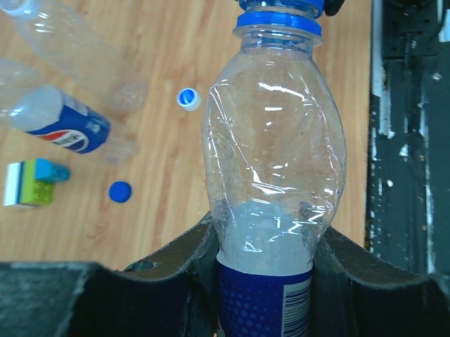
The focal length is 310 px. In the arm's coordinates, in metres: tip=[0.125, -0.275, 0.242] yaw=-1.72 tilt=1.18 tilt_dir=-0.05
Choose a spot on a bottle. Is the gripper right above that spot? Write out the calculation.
Bottle: at (272, 136)
Where the gripper would land: (265, 206)
Error right in the image ≈ 0.016 m
Error up in the image ≈ 0.012 m
Image right, in the arm's axes = (cos(yaw), sin(yaw)) = (cos(-1.72), sin(-1.72)) = (-0.149, -0.989)
Image up, in the arm's axes = (-sin(yaw), cos(yaw)) = (0.989, -0.149)
Move = error right × image right + error up × image up = 0.016 × (-0.149, -0.989) + 0.012 × (0.989, -0.149) = (0.009, -0.018) m
Target = tip + move = (0.125, -0.275) + (0.009, -0.018) = (0.134, -0.293) m
Distance to move = √(0.009² + (-0.018)²) = 0.02012 m
Lined up (within 0.02 m)? 0.02012 ≥ 0.02, so no
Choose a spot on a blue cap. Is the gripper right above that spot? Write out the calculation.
Blue cap: at (121, 189)
Where the gripper would land: (265, 206)
Error right in the image ≈ -0.259 m
Error up in the image ≈ 0.063 m
Image right, in the arm's axes = (cos(yaw), sin(yaw)) = (cos(-1.72), sin(-1.72)) = (-0.149, -0.989)
Image up, in the arm's axes = (-sin(yaw), cos(yaw)) = (0.989, -0.149)
Move = error right × image right + error up × image up = -0.259 × (-0.149, -0.989) + 0.063 × (0.989, -0.149) = (0.101, 0.247) m
Target = tip + move = (0.125, -0.275) + (0.101, 0.247) = (0.226, -0.028) m
Distance to move = √(0.101² + 0.247²) = 0.267 m
Lined up (within 0.02 m)? 0.267 ≥ 0.02, so no
